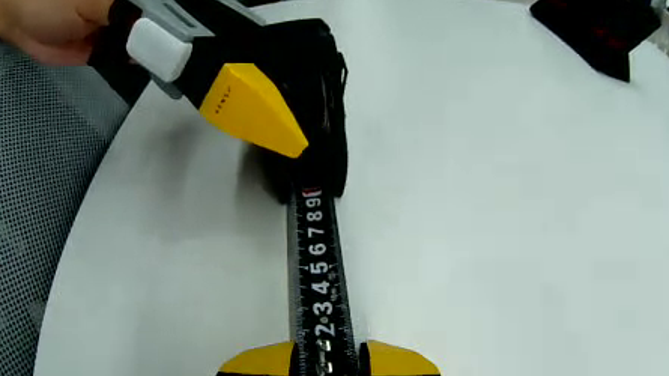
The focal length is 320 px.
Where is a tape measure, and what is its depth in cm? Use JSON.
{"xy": [320, 321], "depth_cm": 11.7}
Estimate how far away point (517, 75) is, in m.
0.266
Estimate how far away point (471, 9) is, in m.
0.406
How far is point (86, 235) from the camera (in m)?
0.173
